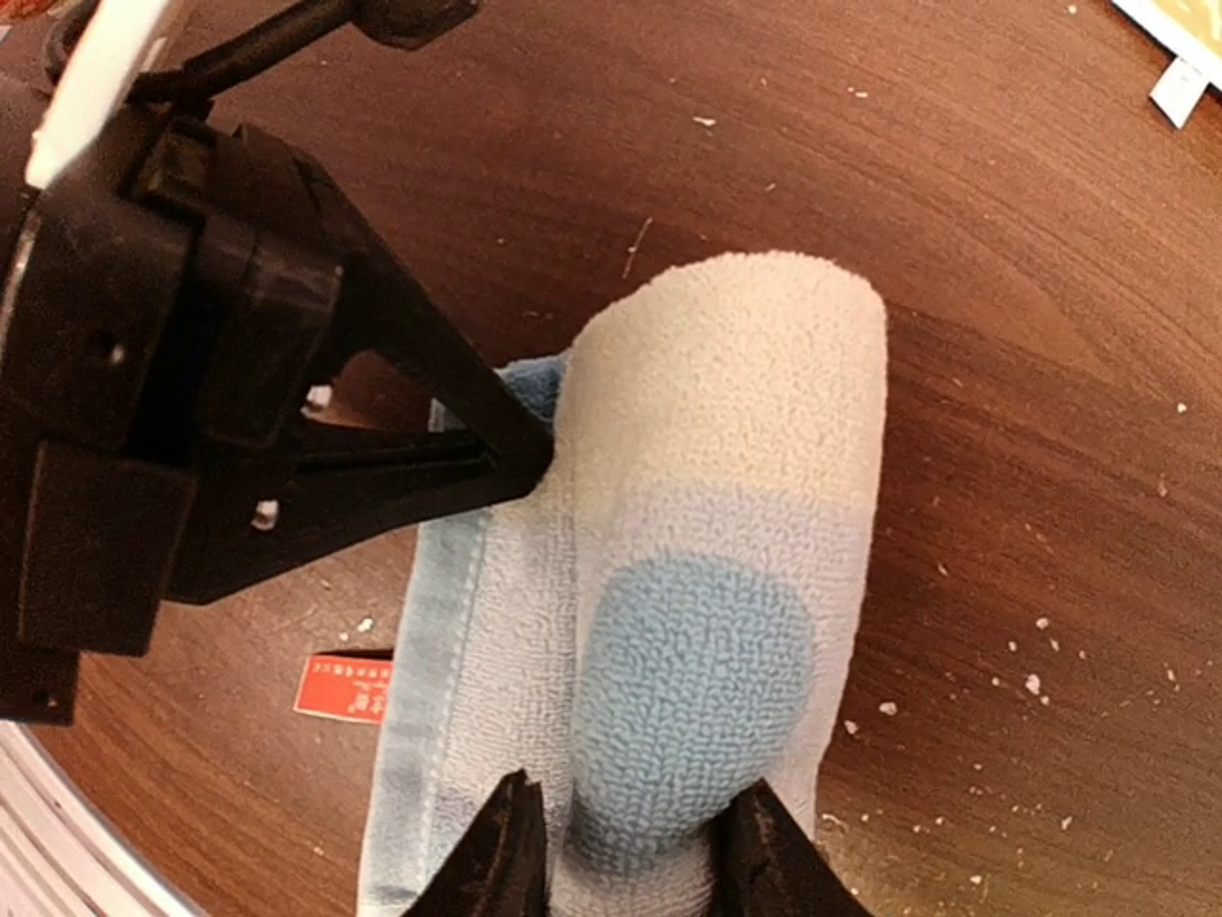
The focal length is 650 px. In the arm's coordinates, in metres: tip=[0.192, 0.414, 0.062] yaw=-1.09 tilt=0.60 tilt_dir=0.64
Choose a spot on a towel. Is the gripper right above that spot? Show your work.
Towel: at (634, 631)
Spot straight below the gripper: (631, 801)
Gap right in the picture ≈ 0.002 m
Gap up in the picture ≈ 0.028 m
Picture right, in the arm's axes = (cos(yaw), sin(yaw)) = (cos(-1.09), sin(-1.09)) = (0.462, -0.887)
Picture up, in the arm's axes = (-sin(yaw), cos(yaw)) = (0.887, 0.462)
Move = gap right · picture right + gap up · picture up = 0.002 · (0.462, -0.887) + 0.028 · (0.887, 0.462) = (0.026, 0.011) m
New position = tip + move = (0.192, 0.414) + (0.026, 0.011) = (0.218, 0.425) m
Length of the move = √(0.026² + 0.011²) = 0.028 m
Lined up (within 0.02 m)? 0.028 ≥ 0.02, so no
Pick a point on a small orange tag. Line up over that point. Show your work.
Small orange tag: at (340, 686)
Spot straight below the gripper: (631, 801)
Gap right in the picture ≈ -0.080 m
Gap up in the picture ≈ 0.006 m
Picture right, in the arm's axes = (cos(yaw), sin(yaw)) = (cos(-1.09), sin(-1.09)) = (0.462, -0.887)
Picture up, in the arm's axes = (-sin(yaw), cos(yaw)) = (0.887, 0.462)
Move = gap right · picture right + gap up · picture up = -0.080 · (0.462, -0.887) + 0.006 · (0.887, 0.462) = (-0.032, 0.074) m
New position = tip + move = (0.192, 0.414) + (-0.032, 0.074) = (0.160, 0.488) m
Length of the move = √((-0.032)² + 0.074²) = 0.081 m
Lined up before the move (within 0.02 m)? 0.081 ≥ 0.02, so no
